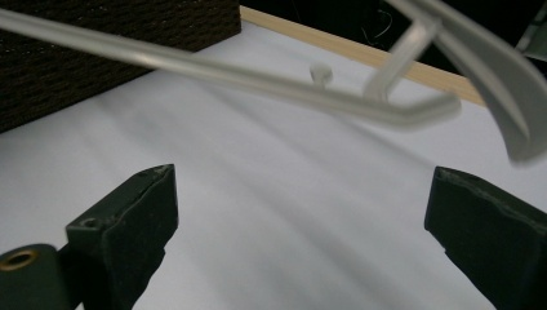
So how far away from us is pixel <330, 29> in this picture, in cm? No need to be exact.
144 centimetres.

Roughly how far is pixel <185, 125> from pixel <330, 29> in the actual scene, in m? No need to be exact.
It comes to 1.34 metres.

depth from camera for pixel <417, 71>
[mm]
418 millimetres or so.

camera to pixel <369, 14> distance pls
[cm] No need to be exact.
About 144 centimetres from the camera.

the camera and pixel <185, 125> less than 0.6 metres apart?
Yes

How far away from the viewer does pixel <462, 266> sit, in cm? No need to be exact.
Estimated at 8 centimetres.

